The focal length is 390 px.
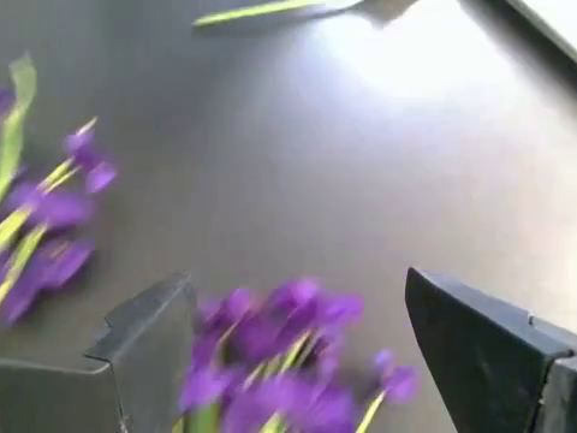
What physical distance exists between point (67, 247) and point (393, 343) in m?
0.189

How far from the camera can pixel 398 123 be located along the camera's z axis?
31.7cm

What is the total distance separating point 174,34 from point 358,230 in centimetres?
22.5

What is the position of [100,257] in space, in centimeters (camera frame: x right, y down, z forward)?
(-10.7, 2.3, 21.7)

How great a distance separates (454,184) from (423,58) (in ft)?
0.474

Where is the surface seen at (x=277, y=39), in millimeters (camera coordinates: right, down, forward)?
(-10, -156, 344)

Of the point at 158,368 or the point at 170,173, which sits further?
the point at 170,173

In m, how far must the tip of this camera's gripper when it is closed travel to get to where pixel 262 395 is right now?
0.109

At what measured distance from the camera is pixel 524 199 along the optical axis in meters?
0.299

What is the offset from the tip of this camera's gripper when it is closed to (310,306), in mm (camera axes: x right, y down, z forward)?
(5, 30, 106)

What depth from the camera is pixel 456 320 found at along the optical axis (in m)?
0.084

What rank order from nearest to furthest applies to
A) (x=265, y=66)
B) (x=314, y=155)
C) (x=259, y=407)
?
1. (x=259, y=407)
2. (x=314, y=155)
3. (x=265, y=66)

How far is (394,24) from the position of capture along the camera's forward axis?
388 millimetres

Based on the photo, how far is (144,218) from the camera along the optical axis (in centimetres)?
23.4

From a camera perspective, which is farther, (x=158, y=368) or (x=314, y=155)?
(x=314, y=155)

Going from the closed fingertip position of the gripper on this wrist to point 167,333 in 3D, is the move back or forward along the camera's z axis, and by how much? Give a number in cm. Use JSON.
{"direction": "back", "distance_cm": 3.1}

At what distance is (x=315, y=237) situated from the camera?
24.9cm

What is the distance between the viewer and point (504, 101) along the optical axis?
1.170ft

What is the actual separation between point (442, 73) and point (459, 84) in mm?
18

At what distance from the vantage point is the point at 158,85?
11.43 inches

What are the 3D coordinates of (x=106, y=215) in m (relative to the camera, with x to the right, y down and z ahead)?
(-0.109, 0.000, 0.230)

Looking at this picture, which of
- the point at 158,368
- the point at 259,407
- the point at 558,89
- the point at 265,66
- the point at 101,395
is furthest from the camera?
the point at 558,89

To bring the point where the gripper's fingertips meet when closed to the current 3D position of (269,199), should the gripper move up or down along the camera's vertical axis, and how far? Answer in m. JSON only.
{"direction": "up", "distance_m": 0.030}

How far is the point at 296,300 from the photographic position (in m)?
0.217

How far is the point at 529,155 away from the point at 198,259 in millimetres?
278

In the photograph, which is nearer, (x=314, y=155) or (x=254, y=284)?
(x=254, y=284)

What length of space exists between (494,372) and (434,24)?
41.1cm
